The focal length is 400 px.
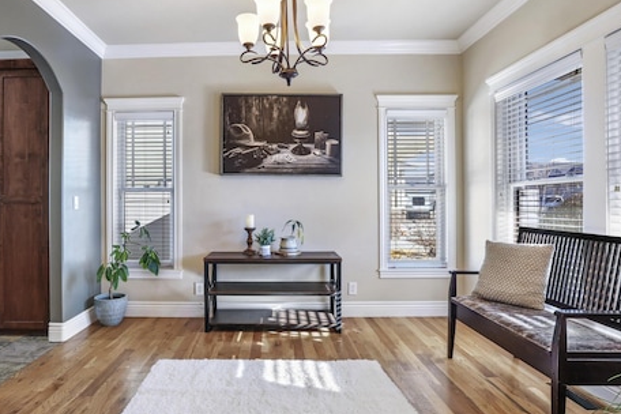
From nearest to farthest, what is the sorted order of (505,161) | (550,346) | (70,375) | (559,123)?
(550,346) < (70,375) < (559,123) < (505,161)

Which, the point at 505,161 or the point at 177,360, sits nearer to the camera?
the point at 177,360

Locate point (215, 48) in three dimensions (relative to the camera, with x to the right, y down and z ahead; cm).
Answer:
(-95, -156, 384)

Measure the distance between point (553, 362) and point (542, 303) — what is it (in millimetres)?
735

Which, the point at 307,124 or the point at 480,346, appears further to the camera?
the point at 307,124

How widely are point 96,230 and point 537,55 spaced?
3968mm

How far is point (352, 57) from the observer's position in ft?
13.1

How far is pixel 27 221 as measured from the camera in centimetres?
319

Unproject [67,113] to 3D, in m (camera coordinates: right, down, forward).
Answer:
(-2.04, -0.78, 3.14)

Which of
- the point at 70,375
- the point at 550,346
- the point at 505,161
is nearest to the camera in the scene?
the point at 550,346

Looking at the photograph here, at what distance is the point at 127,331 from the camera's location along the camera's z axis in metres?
3.35

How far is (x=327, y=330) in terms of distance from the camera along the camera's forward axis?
354 centimetres

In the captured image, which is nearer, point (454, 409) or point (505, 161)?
point (454, 409)

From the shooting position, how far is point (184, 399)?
84.0 inches

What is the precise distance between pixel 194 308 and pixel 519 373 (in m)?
2.76

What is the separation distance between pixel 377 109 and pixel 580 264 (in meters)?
2.21

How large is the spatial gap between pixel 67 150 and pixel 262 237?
1831 millimetres

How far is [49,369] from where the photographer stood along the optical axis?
252cm

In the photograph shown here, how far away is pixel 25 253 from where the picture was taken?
3.19m

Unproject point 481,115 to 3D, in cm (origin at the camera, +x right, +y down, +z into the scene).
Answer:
(152, -83, 378)

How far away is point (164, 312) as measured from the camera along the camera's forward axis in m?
3.82

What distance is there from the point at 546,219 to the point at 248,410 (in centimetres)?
246

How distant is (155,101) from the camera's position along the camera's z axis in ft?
12.4
